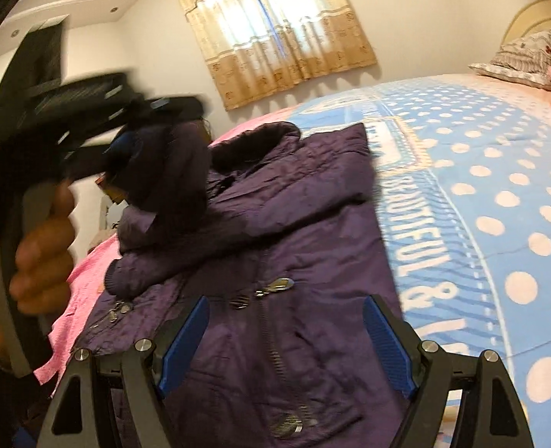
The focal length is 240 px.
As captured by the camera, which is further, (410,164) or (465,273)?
(410,164)

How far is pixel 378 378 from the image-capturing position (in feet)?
0.329

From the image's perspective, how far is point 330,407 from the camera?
0.097m

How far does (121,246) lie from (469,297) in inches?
16.11

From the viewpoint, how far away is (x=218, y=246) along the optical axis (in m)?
0.253

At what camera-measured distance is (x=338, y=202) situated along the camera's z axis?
248 millimetres

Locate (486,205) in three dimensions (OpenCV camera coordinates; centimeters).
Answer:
(22.1, -2.2, 17.6)

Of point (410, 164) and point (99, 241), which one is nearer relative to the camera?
point (410, 164)

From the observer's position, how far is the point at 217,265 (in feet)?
0.817

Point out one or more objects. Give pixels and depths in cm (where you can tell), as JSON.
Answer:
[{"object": "zipper", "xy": [271, 338], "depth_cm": 15.4}, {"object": "sleeve", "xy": [167, 176]}]

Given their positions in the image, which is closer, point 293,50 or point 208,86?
point 293,50

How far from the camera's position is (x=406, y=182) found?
0.266 m

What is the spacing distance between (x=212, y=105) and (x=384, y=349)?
8.255 feet

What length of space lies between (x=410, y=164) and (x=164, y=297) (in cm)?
36.4

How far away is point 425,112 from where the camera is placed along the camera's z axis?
45.3 centimetres

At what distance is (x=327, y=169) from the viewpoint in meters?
0.294

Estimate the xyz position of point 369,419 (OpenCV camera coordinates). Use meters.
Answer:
(0.047, 0.099, 0.082)

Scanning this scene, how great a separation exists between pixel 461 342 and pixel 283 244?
0.607 feet
